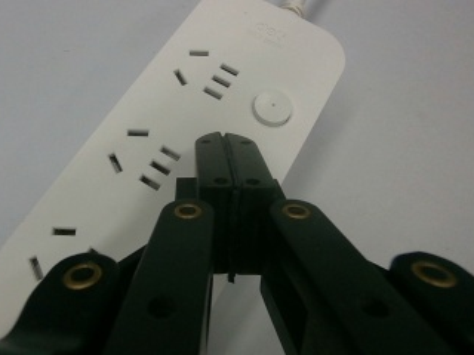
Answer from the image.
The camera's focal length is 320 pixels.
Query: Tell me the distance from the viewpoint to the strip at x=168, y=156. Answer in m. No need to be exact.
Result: 0.12 m.
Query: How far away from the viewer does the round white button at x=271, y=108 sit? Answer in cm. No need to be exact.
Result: Its depth is about 12 cm.
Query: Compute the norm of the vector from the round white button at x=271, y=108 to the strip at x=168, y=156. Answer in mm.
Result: It's about 43 mm.
